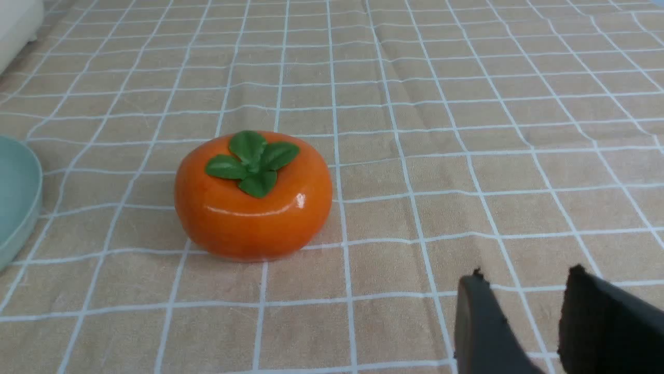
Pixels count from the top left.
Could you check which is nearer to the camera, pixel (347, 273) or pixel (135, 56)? pixel (347, 273)
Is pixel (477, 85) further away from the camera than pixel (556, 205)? yes
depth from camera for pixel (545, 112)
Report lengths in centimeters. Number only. 38.9
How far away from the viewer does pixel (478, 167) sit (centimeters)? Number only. 34.1
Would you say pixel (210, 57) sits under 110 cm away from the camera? yes
